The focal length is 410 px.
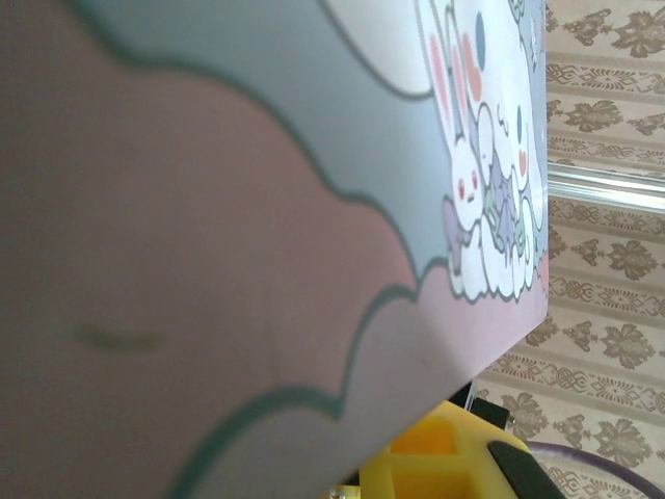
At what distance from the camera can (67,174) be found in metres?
0.032

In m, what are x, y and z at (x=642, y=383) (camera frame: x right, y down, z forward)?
(0.451, 0.196, 0.589)

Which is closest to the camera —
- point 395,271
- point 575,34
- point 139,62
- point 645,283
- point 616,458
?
point 139,62

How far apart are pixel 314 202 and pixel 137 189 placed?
2.1cm

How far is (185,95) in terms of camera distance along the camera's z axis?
0.038 metres

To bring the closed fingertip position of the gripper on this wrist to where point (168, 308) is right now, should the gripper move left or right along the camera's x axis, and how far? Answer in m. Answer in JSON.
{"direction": "left", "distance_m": 0.018}

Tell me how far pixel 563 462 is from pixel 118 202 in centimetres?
70.3

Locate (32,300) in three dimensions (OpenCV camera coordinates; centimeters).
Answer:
(-2.3, 0.4, 3.1)

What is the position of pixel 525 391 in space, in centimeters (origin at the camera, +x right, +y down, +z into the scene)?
(28.6, 21.3, 60.6)

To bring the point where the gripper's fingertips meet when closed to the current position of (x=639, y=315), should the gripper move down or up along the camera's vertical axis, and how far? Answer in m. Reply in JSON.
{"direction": "down", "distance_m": 0.067}

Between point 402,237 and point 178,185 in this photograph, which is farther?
point 402,237

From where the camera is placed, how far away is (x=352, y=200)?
0.055 metres

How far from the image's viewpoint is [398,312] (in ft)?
0.203

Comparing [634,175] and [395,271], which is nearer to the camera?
[395,271]

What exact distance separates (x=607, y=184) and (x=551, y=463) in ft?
1.487

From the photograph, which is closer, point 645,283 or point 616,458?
point 616,458

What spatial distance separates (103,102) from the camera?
33 mm

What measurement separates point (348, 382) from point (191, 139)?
0.118 feet

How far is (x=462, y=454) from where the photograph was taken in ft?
0.201

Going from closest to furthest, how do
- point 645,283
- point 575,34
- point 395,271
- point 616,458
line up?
point 395,271
point 575,34
point 616,458
point 645,283

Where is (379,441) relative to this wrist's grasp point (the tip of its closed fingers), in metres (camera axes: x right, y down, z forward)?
(0.005, -0.005, -0.031)

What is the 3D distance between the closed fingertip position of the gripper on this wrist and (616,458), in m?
0.663

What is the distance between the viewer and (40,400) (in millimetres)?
31

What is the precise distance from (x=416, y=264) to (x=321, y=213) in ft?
0.072

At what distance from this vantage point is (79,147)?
0.106 feet

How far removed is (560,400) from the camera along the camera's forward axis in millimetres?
595

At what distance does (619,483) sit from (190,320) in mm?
723
